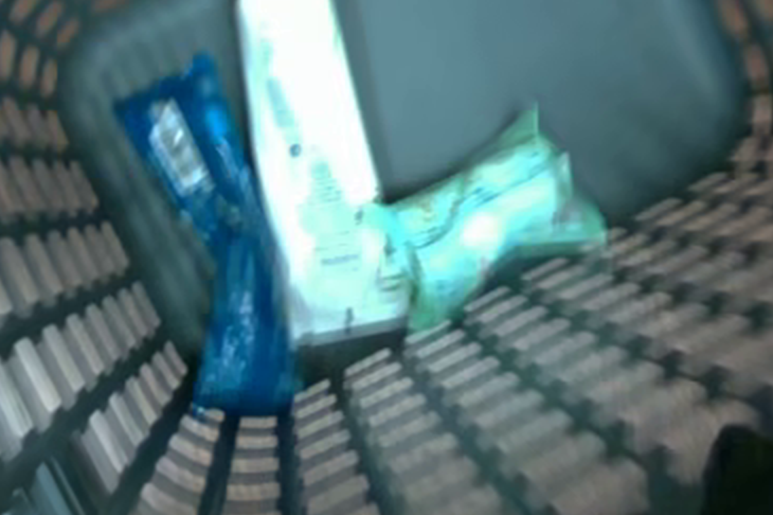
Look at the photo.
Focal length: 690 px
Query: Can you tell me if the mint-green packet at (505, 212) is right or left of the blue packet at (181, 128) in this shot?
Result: Right.
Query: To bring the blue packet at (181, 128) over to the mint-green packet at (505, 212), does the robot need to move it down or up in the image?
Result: Down.
